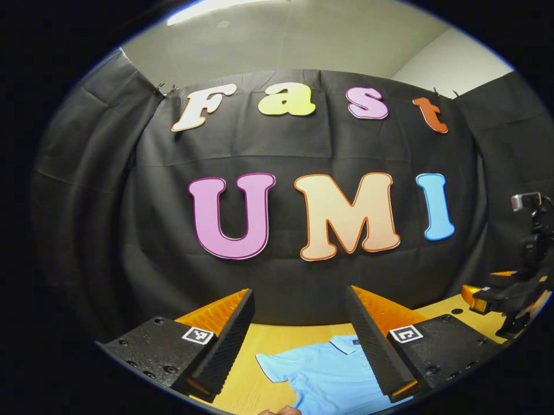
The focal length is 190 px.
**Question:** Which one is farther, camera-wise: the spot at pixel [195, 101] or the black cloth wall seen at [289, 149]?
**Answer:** the spot at pixel [195, 101]

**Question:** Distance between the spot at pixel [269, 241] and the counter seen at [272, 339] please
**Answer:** 39.5 cm

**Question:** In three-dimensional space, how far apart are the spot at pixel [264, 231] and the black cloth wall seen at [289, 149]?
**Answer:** 33.7 cm

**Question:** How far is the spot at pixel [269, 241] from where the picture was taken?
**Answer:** 56.6 cm

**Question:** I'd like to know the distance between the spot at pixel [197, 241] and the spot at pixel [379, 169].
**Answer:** 70.4 cm

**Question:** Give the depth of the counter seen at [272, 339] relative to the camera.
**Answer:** 46.9 cm

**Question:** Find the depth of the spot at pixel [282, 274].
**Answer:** 55.1 cm

